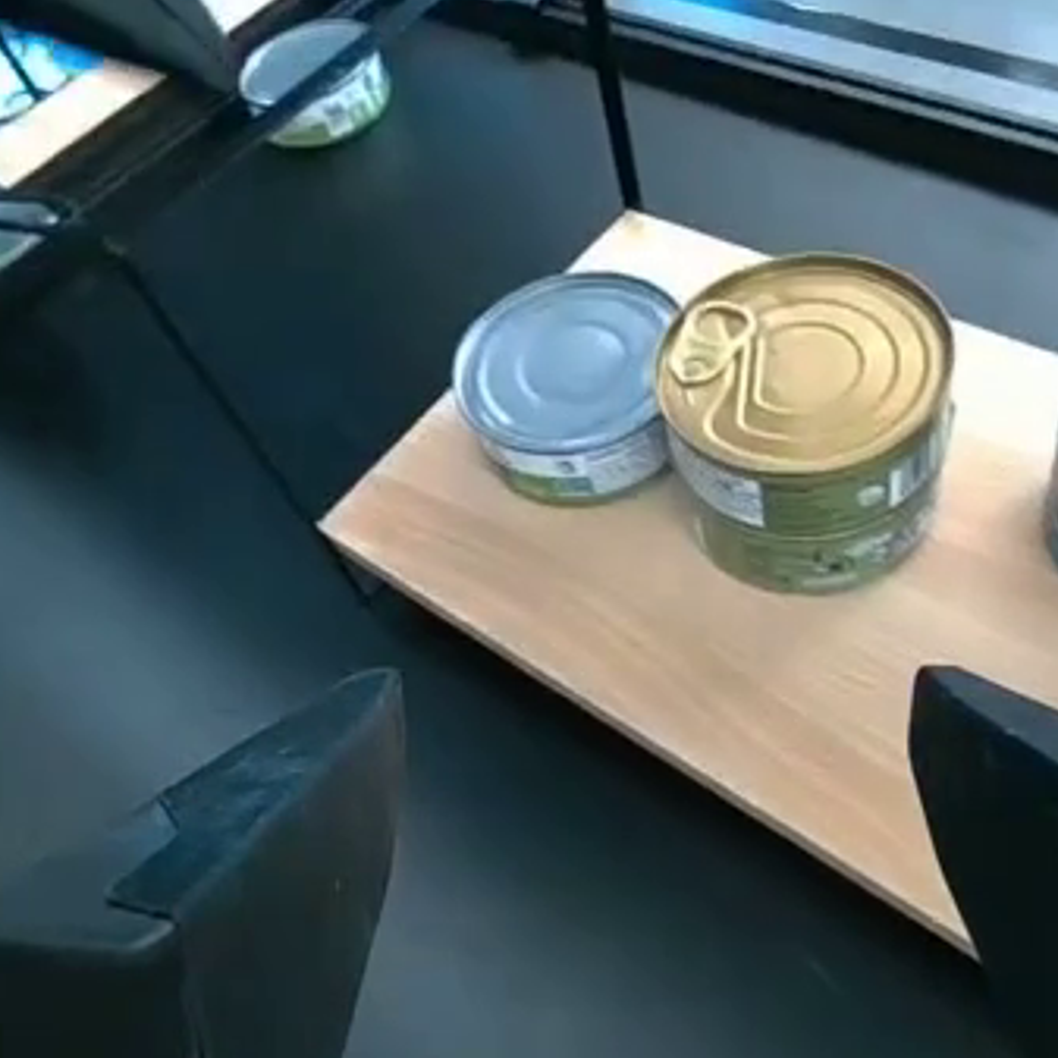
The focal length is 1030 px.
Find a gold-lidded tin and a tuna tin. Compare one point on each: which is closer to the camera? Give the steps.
Gold-lidded tin: at (802, 372), depth ≈ 28.8 cm
Tuna tin: at (550, 375), depth ≈ 35.5 cm
Depths: 28.8 < 35.5
Closer: gold-lidded tin
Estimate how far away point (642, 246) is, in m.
0.442
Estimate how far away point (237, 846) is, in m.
0.067
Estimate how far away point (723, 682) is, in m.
0.316
